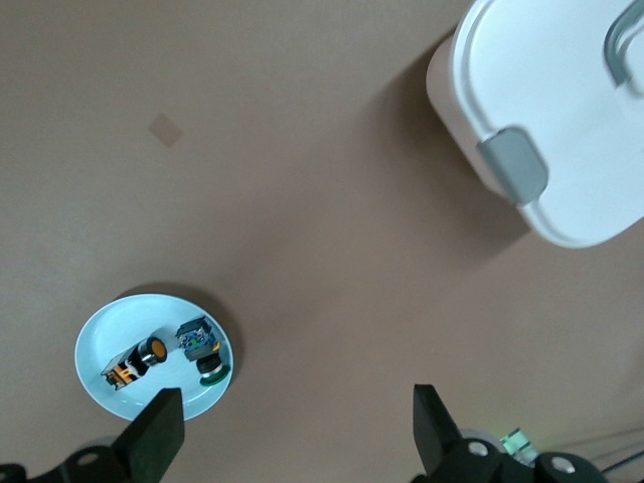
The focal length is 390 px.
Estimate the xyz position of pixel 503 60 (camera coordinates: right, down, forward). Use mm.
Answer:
(130, -135, 282)

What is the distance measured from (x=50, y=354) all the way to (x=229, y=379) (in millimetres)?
223

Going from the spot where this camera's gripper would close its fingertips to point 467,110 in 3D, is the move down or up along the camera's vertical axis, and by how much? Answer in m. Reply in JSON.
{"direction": "up", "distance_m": 0.165}

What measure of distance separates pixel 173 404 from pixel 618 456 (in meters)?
0.789

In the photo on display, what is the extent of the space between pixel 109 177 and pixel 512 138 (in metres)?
0.400

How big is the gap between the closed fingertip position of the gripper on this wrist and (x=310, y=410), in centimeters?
41.8

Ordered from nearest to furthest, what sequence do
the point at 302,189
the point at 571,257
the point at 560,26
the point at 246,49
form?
the point at 560,26, the point at 246,49, the point at 302,189, the point at 571,257

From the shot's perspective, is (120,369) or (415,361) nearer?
(120,369)

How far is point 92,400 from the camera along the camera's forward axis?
50.7 centimetres

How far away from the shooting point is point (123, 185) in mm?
427

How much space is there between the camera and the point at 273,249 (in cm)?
46.8

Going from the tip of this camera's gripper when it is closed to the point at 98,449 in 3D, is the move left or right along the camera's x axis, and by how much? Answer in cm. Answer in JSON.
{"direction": "left", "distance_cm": 5.2}

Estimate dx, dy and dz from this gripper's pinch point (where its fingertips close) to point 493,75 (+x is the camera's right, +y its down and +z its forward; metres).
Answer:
(0.134, -0.187, 0.120)

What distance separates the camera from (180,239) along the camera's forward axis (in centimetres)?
45.2

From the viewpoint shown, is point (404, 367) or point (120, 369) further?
point (404, 367)

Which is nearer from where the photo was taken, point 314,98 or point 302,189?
point 314,98

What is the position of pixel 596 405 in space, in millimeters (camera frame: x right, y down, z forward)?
(421, 247, 601)

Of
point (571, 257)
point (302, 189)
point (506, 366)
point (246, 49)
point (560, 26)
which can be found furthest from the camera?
point (506, 366)

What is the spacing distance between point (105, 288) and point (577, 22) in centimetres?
52.4

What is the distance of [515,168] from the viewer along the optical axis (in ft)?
1.005

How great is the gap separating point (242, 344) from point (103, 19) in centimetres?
38.6

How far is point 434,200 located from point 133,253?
14.20 inches

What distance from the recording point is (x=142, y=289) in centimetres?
46.7

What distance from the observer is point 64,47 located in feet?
1.249

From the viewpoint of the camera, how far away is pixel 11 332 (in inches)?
18.34

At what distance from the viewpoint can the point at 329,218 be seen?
46.3 centimetres

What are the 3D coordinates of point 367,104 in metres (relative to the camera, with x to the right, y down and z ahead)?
(0.047, -0.156, 0.427)
